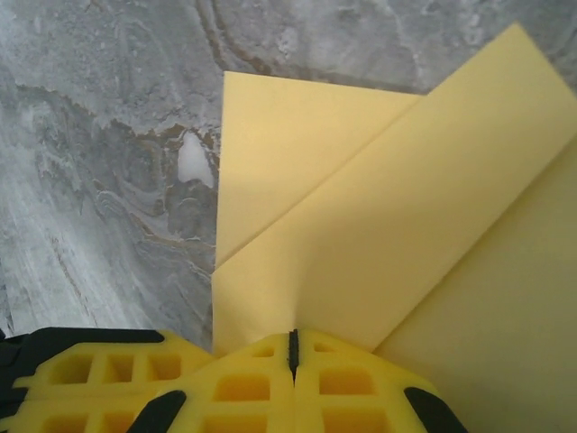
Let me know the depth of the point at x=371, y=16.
about 68 millimeters

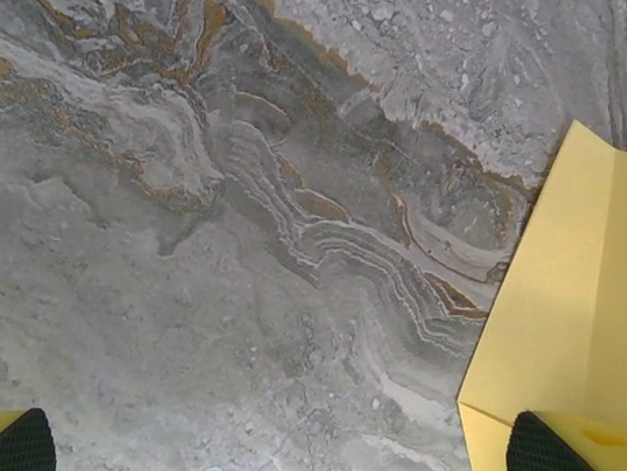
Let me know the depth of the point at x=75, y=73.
about 112 millimeters

